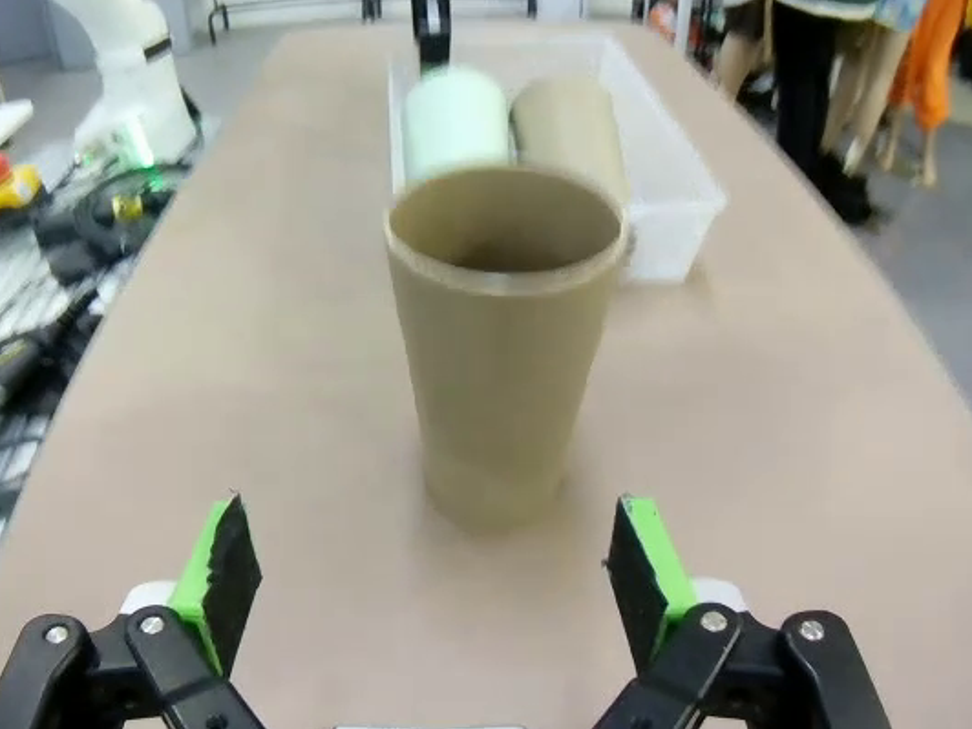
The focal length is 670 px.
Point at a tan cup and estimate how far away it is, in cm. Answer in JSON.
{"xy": [505, 254], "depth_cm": 27.9}
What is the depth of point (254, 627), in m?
0.270
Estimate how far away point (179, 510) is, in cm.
31.9
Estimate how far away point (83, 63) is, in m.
3.543
